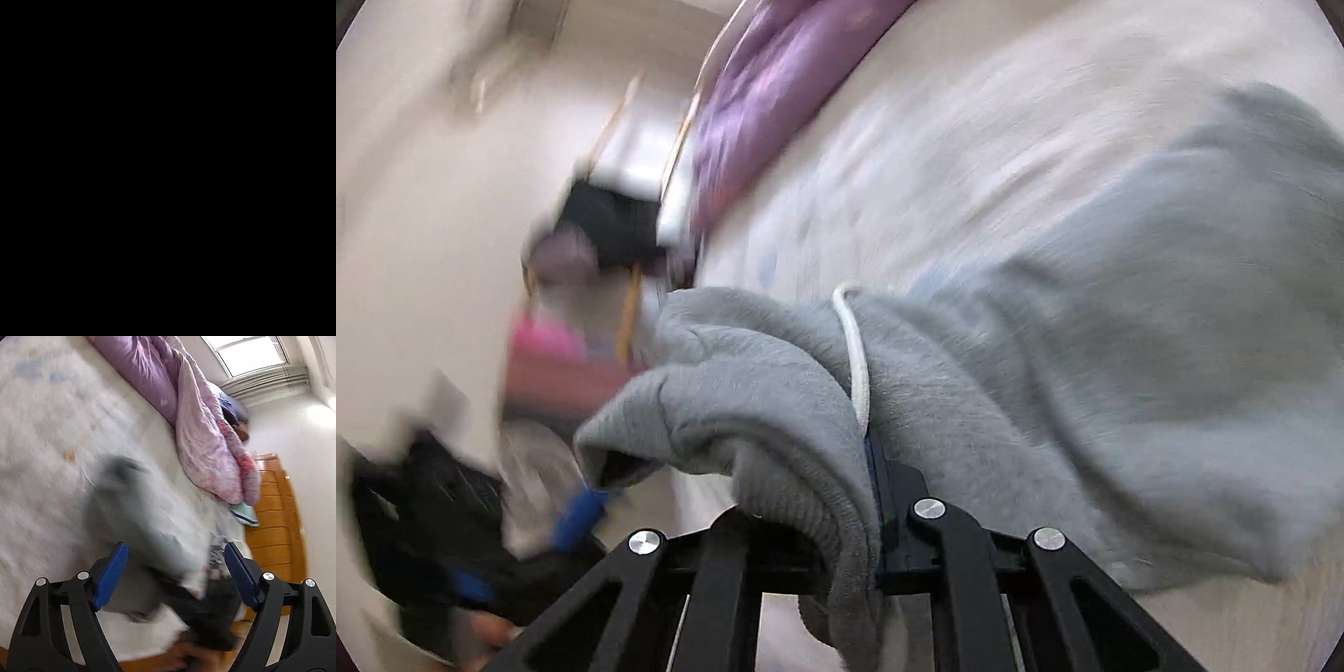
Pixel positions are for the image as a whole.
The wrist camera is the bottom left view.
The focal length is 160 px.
point x=260, y=565 camera distance: 109.3 cm.
depth at point x=299, y=511: 112.5 cm.
point x=289, y=393 observed depth: 175.4 cm.
range to the purple quilt at x=196, y=421: 56.4 cm.
spatial distance the purple quilt at x=196, y=421 to point x=299, y=511: 132.7 cm.
point x=205, y=512 depth (from camera): 68.3 cm.
Euclidean point x=260, y=565–point x=152, y=369: 147.4 cm.
camera-nearest of point x=198, y=446 and point x=158, y=384: Point x=158, y=384.
